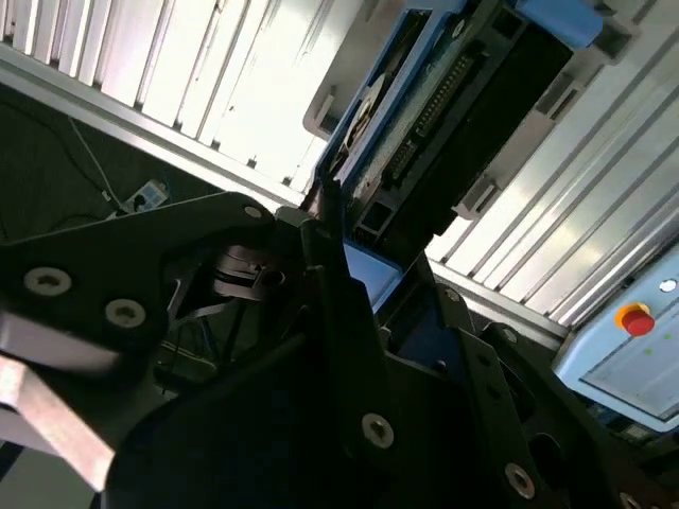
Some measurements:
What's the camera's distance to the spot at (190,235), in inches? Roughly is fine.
4 in
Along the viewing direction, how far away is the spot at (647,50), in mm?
369 mm
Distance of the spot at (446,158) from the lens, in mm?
108 mm
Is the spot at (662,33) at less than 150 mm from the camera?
Nope
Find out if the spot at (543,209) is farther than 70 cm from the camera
Nope
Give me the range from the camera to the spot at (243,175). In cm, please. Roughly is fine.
44 cm
